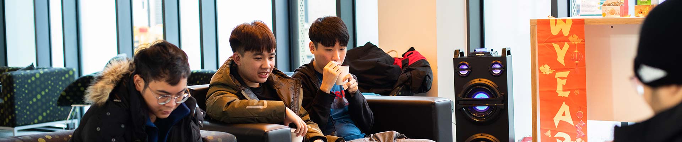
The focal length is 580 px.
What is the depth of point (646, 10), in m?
3.21
